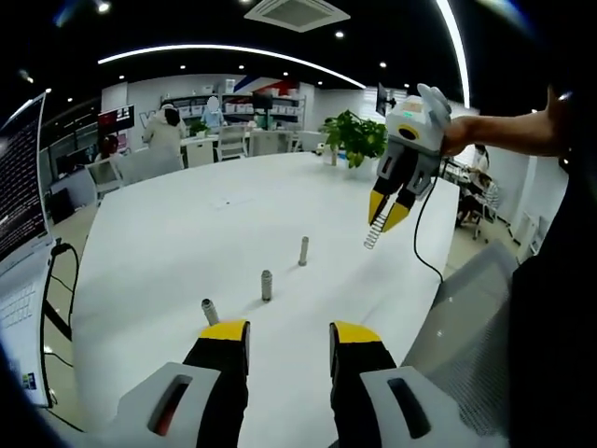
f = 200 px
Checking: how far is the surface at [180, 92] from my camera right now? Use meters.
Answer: Depth: 3.770 meters.
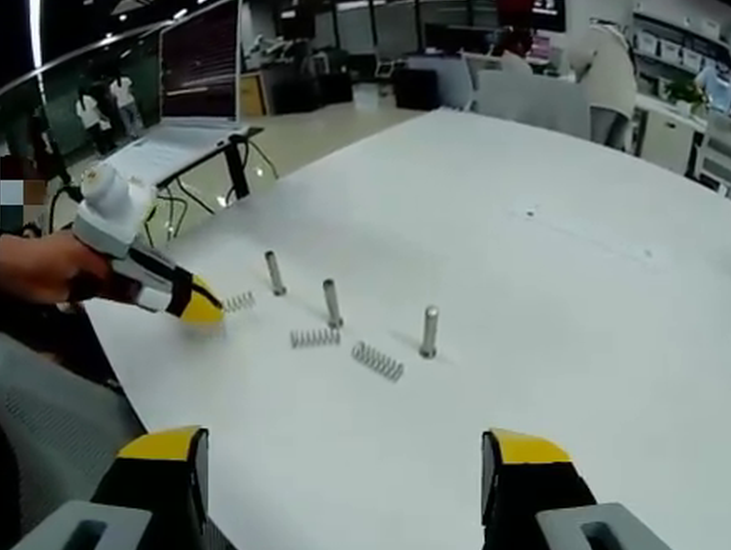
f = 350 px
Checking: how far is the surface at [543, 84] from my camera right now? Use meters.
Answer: Depth: 1.040 meters.
